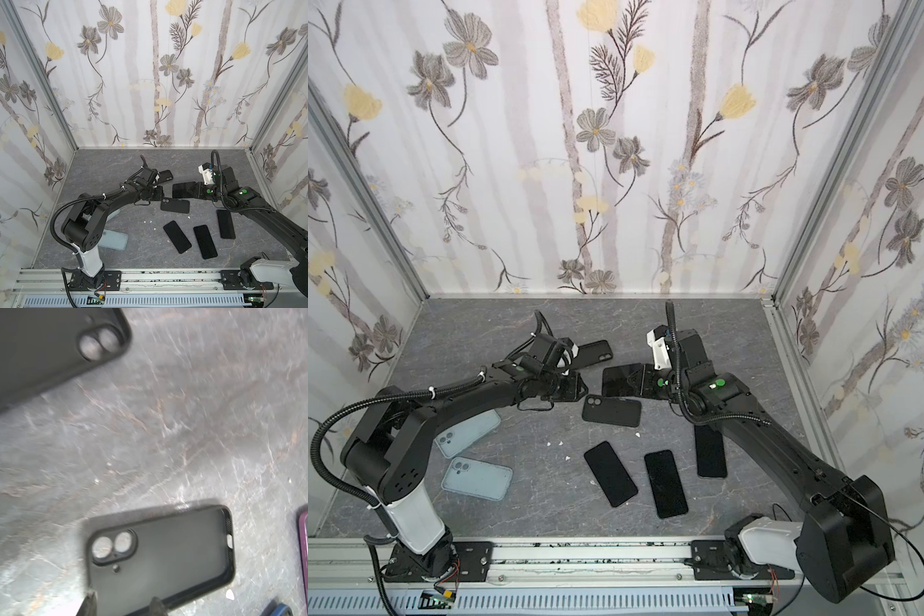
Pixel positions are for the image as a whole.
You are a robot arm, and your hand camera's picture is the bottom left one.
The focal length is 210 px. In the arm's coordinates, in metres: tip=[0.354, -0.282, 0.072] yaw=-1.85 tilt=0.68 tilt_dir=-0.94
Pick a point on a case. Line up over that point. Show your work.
Case: at (160, 561)
Going straight down, the gripper lands at: (81, 566)
Error right in the picture ≈ 0.069 m
Error up in the picture ≈ -0.006 m (measured parallel to the ground, though from here the point appears above the landing spot)
Picture right, in the arm's axes = (cos(yaw), sin(yaw)) = (cos(-1.85), sin(-1.85)) = (-0.276, -0.961)
Picture up, in the arm's axes = (-sin(yaw), cos(yaw)) = (0.961, -0.276)
Move = error right · picture right + error up · picture up = 0.069 · (-0.276, -0.961) + (-0.006) · (0.961, -0.276) = (-0.025, -0.065) m
Target = tip + move = (0.354, -0.282) + (-0.025, -0.065) = (0.329, -0.347) m
Length of the move = √((-0.025)² + (-0.065)²) = 0.070 m
Lined up to begin with (within 0.02 m)? 0.070 ≥ 0.02, so no
